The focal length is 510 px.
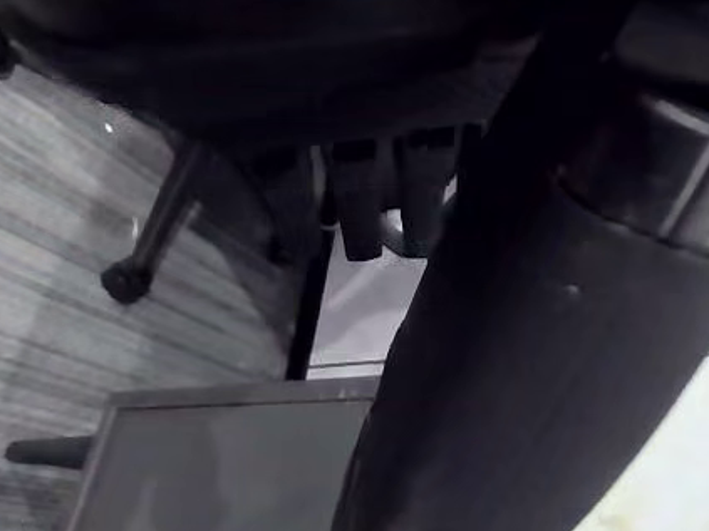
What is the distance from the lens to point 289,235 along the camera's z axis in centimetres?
12.4

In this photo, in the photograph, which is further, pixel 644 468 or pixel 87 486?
pixel 87 486

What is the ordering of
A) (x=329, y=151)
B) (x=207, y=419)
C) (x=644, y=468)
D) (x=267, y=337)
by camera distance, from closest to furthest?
(x=329, y=151) < (x=644, y=468) < (x=207, y=419) < (x=267, y=337)

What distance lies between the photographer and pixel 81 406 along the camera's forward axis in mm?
727

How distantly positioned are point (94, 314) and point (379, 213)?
74.8 centimetres

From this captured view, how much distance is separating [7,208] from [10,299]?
0.382 ft

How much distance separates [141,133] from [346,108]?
899 millimetres

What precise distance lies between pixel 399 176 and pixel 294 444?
256 millimetres

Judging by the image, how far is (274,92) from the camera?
0.207ft

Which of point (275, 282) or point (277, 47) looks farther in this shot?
point (275, 282)

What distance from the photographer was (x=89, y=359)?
0.746 metres

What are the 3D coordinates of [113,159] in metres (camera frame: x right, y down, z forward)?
(-0.369, -0.162, 0.825)

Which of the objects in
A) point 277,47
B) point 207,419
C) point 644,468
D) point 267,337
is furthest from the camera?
point 267,337

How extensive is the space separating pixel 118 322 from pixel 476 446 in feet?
2.682

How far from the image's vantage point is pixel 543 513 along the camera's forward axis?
0.065 meters

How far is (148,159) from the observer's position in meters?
0.876

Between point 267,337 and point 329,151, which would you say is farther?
point 267,337

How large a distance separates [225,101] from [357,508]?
61 millimetres

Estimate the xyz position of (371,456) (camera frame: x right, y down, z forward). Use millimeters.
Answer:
(2, 28, 74)

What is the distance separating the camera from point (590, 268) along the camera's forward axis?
0.163 feet

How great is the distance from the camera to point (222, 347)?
938 millimetres

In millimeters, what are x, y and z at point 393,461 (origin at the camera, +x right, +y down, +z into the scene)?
(5, 27, 69)

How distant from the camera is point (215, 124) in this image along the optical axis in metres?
0.071
